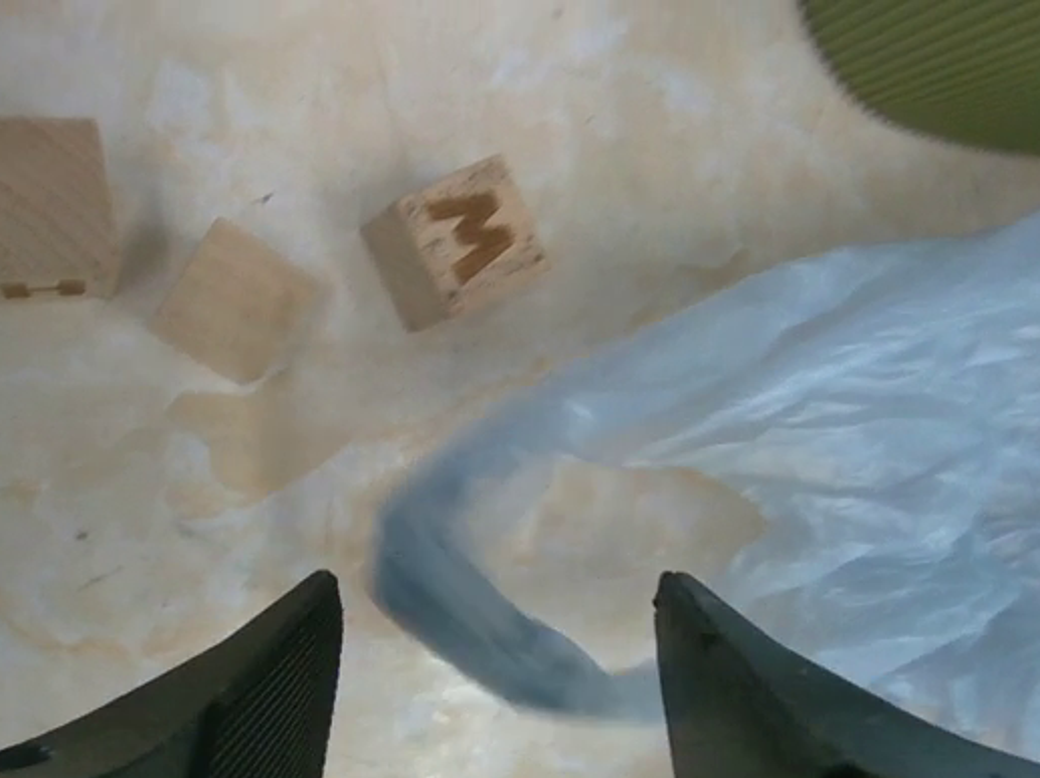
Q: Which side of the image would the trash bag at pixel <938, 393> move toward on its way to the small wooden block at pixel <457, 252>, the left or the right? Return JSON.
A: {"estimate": "left"}
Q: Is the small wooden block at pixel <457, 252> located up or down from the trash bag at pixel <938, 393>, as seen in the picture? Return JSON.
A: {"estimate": "up"}
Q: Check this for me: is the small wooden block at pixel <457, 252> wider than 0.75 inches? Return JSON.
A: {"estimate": true}
